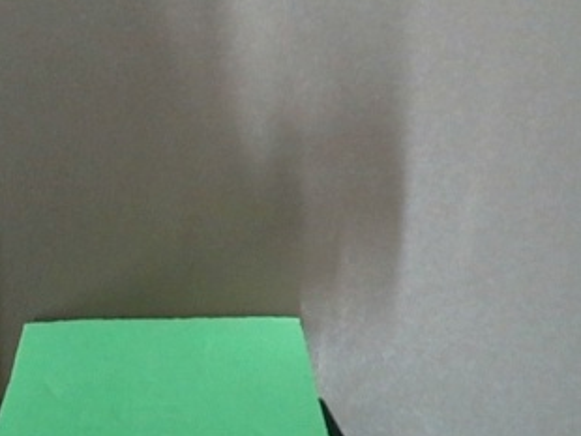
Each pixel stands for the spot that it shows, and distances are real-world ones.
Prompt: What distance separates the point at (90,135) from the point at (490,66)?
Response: 80 mm

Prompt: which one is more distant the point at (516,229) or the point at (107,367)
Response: The point at (516,229)

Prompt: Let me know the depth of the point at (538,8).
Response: 145 mm

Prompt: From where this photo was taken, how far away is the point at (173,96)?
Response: 140 mm

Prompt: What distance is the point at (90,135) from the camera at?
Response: 141 mm

